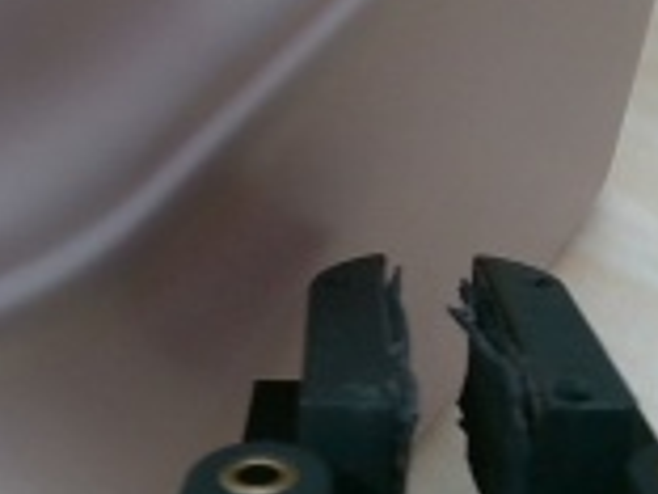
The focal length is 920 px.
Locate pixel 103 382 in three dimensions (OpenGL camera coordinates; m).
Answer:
(-0.020, -0.012, -0.081)

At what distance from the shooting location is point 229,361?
0.306 ft

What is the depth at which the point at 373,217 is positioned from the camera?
3.97 inches

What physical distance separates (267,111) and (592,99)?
0.369 ft

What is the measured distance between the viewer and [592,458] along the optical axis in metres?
0.074

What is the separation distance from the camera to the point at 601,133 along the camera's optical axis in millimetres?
188

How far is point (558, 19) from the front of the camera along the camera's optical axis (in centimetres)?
12.6

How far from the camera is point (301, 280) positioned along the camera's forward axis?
9.5 centimetres

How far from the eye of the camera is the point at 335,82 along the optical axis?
0.080 m

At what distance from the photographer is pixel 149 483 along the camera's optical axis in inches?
3.85

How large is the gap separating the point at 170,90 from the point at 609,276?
15.8cm

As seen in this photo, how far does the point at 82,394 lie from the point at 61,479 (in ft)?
0.055

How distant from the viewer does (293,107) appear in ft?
0.253

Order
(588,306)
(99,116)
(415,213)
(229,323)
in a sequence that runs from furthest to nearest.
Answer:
(588,306), (415,213), (229,323), (99,116)

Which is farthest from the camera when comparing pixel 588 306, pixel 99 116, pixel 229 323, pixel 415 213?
pixel 588 306

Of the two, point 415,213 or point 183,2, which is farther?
point 415,213

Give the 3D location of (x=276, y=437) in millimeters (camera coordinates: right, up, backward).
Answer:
(-5, -18, -85)

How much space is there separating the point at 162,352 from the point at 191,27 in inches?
1.14

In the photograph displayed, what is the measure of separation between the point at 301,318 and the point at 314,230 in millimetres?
15

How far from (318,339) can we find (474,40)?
3.7cm

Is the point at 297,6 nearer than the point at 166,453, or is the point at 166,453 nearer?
the point at 297,6

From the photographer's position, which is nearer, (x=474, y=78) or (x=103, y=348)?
(x=103, y=348)

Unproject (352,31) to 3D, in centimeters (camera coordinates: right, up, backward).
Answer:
(0.2, 1.8, -7.8)
